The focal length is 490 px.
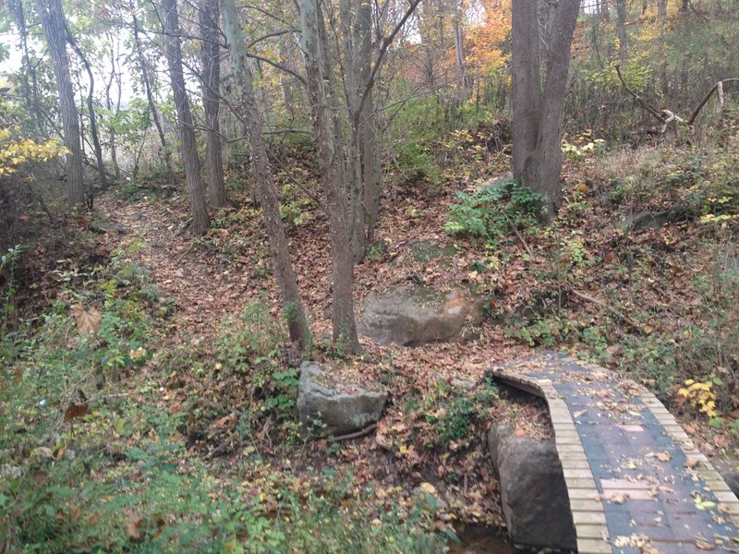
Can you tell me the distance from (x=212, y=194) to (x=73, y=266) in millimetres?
4481

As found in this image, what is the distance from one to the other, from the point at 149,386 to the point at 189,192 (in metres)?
6.66

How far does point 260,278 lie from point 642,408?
7838 millimetres

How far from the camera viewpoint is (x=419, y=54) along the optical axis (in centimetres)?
1407

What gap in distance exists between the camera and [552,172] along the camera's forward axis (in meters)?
9.94

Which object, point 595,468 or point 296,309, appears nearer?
point 595,468

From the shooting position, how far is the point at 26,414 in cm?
423

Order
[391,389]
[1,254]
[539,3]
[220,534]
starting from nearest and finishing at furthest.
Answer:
[220,534]
[391,389]
[1,254]
[539,3]

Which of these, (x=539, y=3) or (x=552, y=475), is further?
(x=539, y=3)

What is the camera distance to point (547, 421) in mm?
5699

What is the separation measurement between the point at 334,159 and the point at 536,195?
4.95 meters

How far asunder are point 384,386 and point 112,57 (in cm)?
1647

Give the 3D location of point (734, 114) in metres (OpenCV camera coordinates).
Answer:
(7.59, -3.37, 10.22)

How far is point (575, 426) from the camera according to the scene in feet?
16.4

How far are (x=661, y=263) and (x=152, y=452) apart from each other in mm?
7975

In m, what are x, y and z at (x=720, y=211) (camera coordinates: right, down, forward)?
(5.96, -1.10, 8.34)

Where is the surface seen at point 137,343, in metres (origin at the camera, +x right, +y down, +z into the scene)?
(-3.81, 1.10, 8.07)

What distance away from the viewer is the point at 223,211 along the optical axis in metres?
13.0

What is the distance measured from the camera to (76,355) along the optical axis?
6562 millimetres

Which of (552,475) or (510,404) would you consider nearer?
(552,475)

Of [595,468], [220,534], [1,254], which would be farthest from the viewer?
[1,254]

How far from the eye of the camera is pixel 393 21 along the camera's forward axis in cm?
1238

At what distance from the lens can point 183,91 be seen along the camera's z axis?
11062 millimetres
